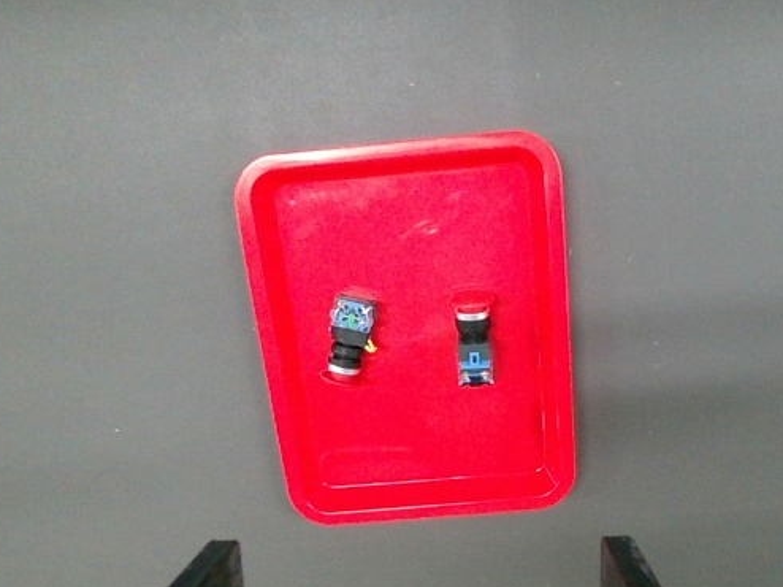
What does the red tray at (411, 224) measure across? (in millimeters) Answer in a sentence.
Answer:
From the image, the width of the red tray at (411, 224) is estimated at 270 mm.
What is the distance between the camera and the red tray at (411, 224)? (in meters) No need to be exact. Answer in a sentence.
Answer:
The red tray at (411, 224) appears at a camera distance of 0.53 m.
